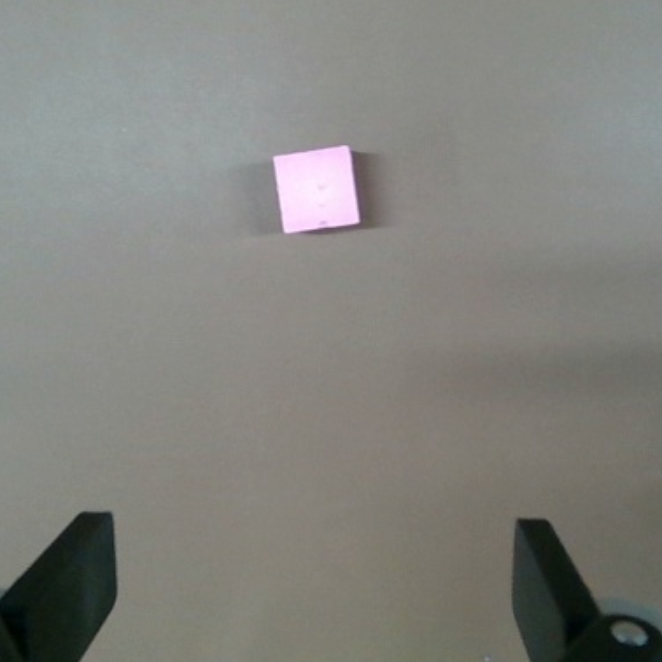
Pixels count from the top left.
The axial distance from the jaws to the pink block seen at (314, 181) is fifteen inches.
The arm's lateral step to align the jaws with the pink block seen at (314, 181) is one inch left.
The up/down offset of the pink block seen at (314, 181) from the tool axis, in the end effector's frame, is five inches up.
